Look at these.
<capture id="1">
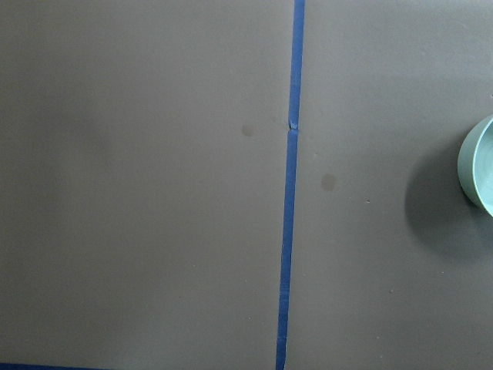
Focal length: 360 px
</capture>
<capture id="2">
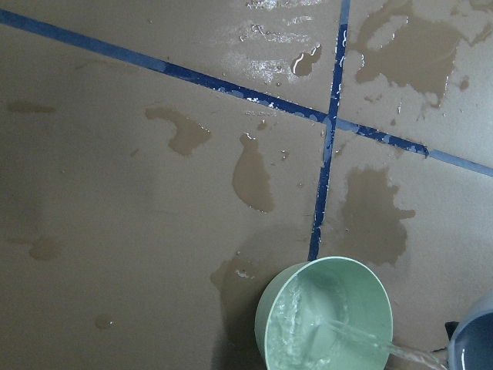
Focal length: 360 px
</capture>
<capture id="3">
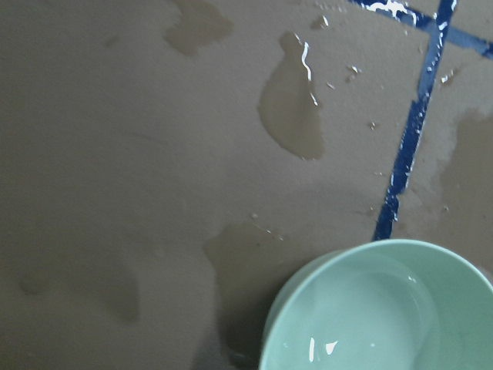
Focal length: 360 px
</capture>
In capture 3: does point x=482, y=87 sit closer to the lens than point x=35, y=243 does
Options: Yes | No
No
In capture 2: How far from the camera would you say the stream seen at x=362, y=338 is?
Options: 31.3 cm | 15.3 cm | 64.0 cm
31.3 cm
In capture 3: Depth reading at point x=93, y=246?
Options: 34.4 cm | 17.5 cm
17.5 cm
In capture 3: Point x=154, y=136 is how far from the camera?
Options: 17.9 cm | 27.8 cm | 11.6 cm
17.9 cm
